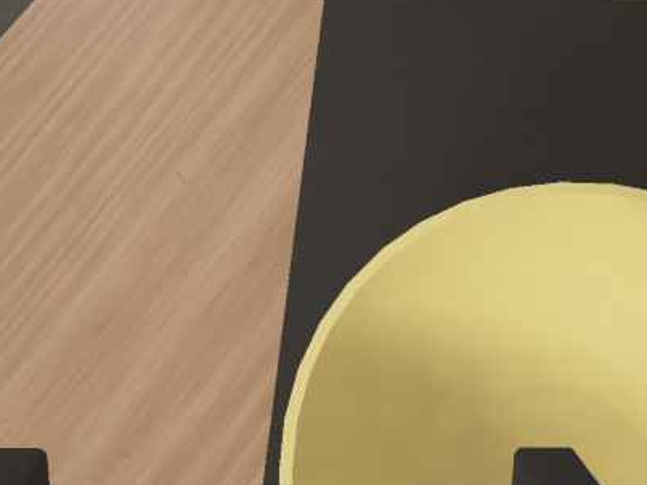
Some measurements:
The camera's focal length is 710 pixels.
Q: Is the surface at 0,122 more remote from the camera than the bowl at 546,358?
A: Yep
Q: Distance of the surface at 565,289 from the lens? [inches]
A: 8.1 in
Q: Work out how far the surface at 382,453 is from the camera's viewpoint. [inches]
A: 7.8 in
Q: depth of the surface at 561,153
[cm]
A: 24.0 cm
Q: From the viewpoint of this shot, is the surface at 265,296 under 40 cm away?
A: Yep
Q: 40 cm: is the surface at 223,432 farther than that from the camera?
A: Nope
